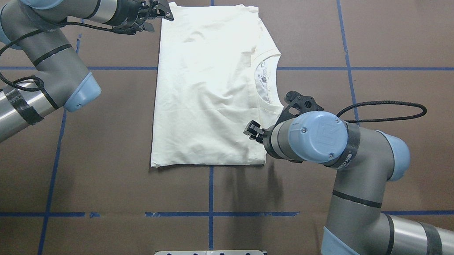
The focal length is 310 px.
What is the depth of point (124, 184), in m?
0.783
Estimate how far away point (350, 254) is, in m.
0.464
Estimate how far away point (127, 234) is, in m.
0.737
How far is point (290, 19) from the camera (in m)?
0.964
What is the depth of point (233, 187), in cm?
77.9
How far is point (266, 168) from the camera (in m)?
0.797
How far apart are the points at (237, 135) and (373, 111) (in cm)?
38.8
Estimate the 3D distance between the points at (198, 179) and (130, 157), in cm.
18.7
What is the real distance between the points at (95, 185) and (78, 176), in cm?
5.1
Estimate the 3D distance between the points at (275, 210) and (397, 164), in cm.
35.7
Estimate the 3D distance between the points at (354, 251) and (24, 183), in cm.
76.3
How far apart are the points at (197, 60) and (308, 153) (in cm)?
51.8
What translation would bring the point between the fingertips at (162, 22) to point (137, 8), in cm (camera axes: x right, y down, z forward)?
-2.6, 0.6, -13.0
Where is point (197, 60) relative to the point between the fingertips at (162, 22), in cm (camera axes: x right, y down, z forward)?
7.8, 7.6, 12.6
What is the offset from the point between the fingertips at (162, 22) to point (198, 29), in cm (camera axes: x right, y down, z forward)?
7.9, -2.2, 15.7
